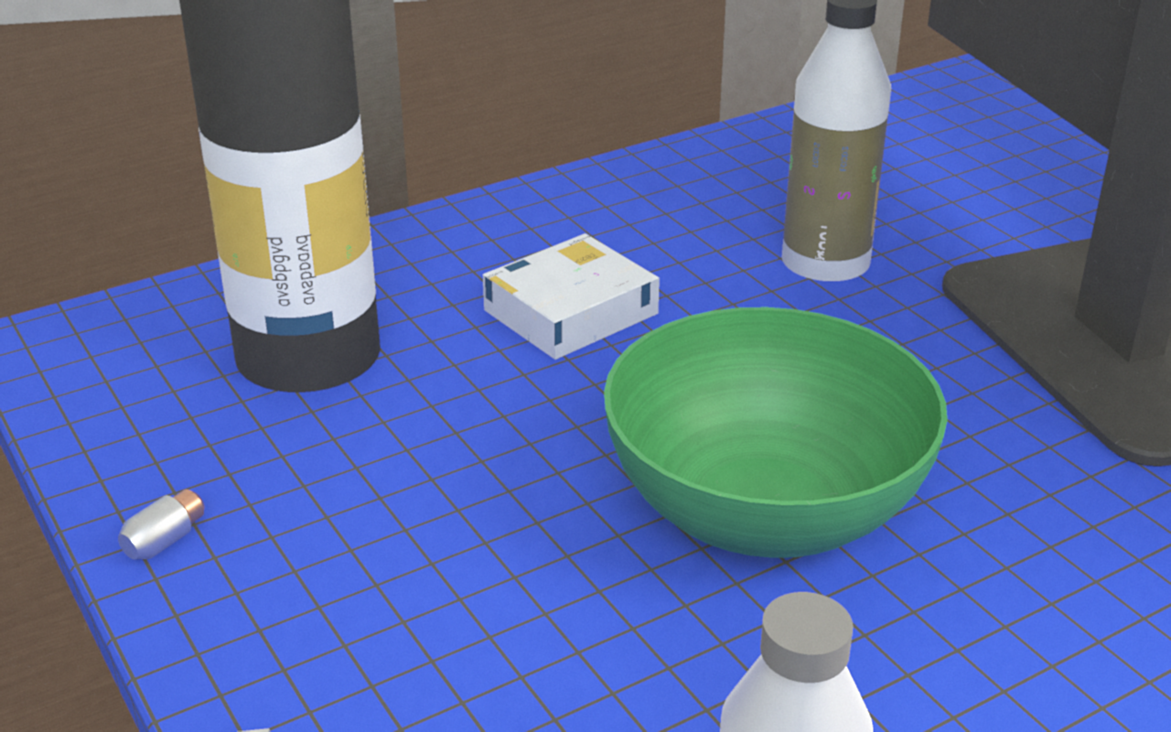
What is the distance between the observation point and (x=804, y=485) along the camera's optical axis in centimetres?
82.0

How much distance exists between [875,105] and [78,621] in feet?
4.788

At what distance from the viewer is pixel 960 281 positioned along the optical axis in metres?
0.984

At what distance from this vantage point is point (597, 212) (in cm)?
108.1

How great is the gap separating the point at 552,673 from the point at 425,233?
42.8 centimetres

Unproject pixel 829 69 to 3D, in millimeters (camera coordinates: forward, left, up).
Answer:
(933, -149, 180)

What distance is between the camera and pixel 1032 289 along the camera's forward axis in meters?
0.975

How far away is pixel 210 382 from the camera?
90.7 centimetres

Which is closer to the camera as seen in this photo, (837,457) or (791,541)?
(791,541)

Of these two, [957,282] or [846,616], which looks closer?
[846,616]

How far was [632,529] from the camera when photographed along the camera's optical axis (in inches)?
31.34

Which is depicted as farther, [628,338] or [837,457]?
[628,338]

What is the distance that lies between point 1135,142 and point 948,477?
220 millimetres

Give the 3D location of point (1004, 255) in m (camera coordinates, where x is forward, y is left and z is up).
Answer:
(1.011, -0.277, 0.073)

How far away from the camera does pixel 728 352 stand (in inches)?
33.49

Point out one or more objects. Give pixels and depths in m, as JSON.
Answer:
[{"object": "bowl", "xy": [773, 427], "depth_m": 0.850}, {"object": "plug", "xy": [160, 524], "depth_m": 0.769}]

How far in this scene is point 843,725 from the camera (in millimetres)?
518

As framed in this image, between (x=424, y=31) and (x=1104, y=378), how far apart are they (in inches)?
118.87
